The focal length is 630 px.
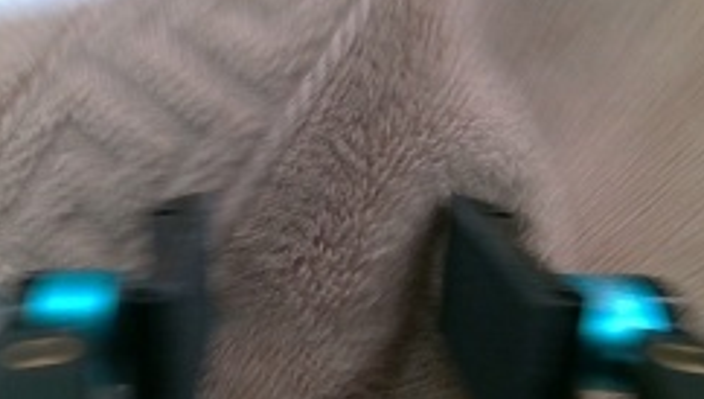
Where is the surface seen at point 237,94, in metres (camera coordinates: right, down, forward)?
(-0.025, -0.023, 0.135)

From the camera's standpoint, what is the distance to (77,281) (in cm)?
7.9

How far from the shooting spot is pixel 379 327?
0.118 metres

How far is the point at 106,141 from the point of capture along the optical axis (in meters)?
0.128

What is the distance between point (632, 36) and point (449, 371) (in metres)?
0.117

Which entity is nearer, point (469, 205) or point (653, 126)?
point (469, 205)

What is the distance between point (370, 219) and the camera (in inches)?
4.86

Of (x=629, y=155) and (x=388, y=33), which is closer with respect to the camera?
(x=388, y=33)

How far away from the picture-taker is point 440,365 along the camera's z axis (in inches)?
4.55

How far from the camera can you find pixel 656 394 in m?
0.070

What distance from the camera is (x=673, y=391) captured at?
0.226 ft

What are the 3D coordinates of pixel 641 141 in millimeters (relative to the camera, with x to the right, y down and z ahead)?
(74, -15, 176)

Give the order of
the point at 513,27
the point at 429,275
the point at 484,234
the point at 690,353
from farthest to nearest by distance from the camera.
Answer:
the point at 513,27 > the point at 429,275 > the point at 484,234 > the point at 690,353

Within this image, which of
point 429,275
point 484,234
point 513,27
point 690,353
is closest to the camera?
point 690,353

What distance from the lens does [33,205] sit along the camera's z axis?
0.116 m

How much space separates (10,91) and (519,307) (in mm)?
110

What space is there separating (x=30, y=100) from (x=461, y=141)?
90 mm

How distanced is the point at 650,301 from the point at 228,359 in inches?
2.62

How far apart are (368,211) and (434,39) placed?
0.042m

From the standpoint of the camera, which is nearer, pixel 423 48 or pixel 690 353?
pixel 690 353

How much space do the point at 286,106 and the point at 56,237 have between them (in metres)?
0.052

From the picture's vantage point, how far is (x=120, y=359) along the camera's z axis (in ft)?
0.246

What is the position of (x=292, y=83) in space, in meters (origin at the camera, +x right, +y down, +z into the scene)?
(-0.013, -0.024, 0.133)
